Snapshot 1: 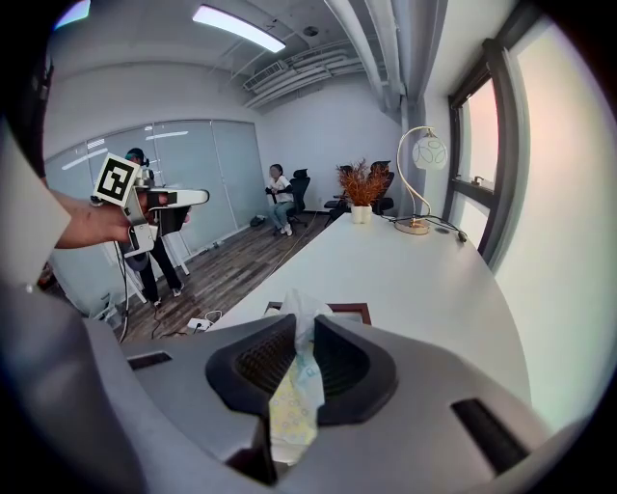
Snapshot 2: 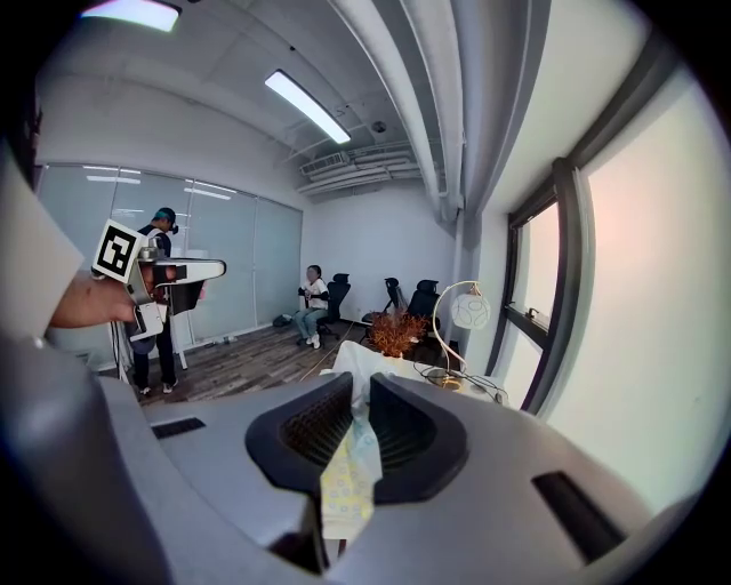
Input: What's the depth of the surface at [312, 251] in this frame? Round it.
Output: The surface at [312, 251] sits 12 ft from the camera.
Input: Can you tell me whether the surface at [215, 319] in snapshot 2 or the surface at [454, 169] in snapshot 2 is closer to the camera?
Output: Of the surface at [215, 319] in snapshot 2 and the surface at [454, 169] in snapshot 2, the lower depth value goes to the surface at [454, 169] in snapshot 2.
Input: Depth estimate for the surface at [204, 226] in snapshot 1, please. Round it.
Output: The camera is separated from the surface at [204, 226] in snapshot 1 by 8 ft.
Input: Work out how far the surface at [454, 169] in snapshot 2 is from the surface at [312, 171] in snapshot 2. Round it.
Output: distance from the surface at [454, 169] in snapshot 2 to the surface at [312, 171] in snapshot 2 is roughly 8 ft
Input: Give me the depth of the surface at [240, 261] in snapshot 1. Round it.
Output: The surface at [240, 261] in snapshot 1 sits 6 ft from the camera.
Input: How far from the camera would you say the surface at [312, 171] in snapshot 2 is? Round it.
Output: The depth of the surface at [312, 171] in snapshot 2 is 9 ft.
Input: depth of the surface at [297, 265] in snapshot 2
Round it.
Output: Seen from the camera, the surface at [297, 265] in snapshot 2 lies at a depth of 12 ft.
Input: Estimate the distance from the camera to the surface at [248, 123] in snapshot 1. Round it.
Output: The camera is separated from the surface at [248, 123] in snapshot 1 by 9 ft.
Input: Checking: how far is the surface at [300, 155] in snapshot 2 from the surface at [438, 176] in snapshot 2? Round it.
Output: The distance separating the surface at [300, 155] in snapshot 2 and the surface at [438, 176] in snapshot 2 is roughly 9 ft.
